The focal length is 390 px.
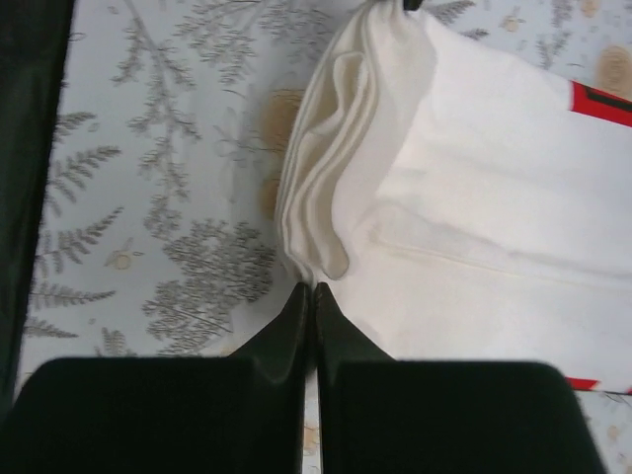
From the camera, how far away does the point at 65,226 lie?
0.620ft

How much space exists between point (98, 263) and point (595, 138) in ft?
1.033

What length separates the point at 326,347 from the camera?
87mm

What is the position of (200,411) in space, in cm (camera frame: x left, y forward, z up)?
(0.9, 3.2, -1.4)

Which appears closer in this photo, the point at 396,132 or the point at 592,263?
the point at 396,132

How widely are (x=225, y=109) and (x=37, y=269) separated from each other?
123 mm

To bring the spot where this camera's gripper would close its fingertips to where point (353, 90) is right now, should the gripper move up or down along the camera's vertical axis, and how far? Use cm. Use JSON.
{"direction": "up", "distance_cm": 8.6}

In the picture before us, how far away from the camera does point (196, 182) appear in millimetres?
203

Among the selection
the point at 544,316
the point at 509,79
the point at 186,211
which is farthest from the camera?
the point at 544,316

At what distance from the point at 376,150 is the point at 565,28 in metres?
0.193

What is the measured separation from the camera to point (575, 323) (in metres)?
0.266

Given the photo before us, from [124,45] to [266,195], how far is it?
0.101m

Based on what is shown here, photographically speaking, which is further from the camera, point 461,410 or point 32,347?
point 32,347

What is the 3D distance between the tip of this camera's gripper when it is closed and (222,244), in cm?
7.9

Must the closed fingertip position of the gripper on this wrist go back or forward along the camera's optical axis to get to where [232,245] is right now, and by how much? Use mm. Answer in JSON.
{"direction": "forward", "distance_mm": 61}

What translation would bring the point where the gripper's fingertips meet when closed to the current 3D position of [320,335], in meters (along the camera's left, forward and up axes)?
(-0.002, -0.054, -0.004)

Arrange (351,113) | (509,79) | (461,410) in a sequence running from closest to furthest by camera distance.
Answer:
(461,410) → (351,113) → (509,79)

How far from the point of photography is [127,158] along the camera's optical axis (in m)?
0.194

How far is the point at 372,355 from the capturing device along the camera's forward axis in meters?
0.081

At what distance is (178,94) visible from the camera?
19.8 cm

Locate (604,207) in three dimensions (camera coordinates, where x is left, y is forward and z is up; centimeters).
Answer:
(-20.0, 26.6, 2.3)

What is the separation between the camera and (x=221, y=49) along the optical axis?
0.663 ft

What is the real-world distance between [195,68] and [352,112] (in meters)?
0.090

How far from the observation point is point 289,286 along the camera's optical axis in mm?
221

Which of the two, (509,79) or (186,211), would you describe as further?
(509,79)

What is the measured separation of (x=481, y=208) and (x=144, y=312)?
203 mm

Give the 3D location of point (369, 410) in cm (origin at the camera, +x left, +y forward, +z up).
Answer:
(-0.4, 3.2, -1.4)
